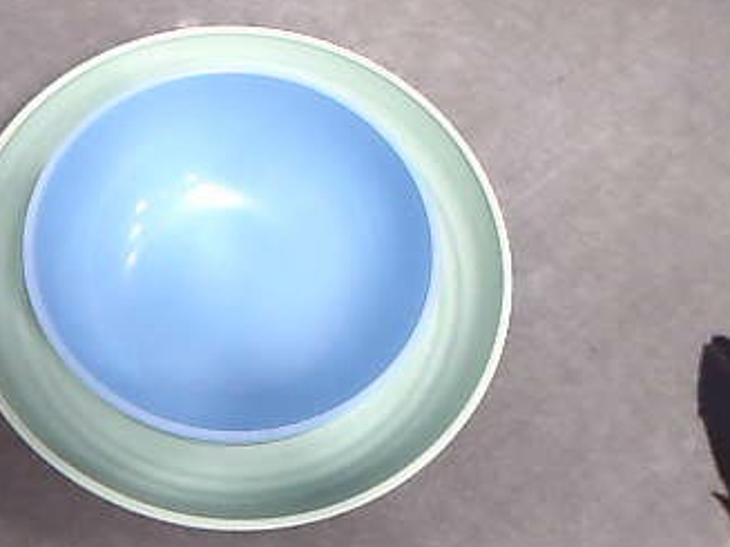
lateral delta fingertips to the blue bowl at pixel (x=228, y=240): The left-right offset of the blue bowl with respect to the end effector is 4.1 centimetres to the left.
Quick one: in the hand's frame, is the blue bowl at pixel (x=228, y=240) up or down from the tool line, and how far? The TCP, moving up or down in the end effector's frame to center on the blue bowl at pixel (x=228, y=240), needs to go 10.6 centimetres down.
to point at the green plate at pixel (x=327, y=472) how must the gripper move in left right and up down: Getting the TCP in line with the green plate takes 0.3 centimetres to the left and 16.4 centimetres down.
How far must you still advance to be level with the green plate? The forward distance from the fingertips along the tool axis to the green plate is 18.3 centimetres.
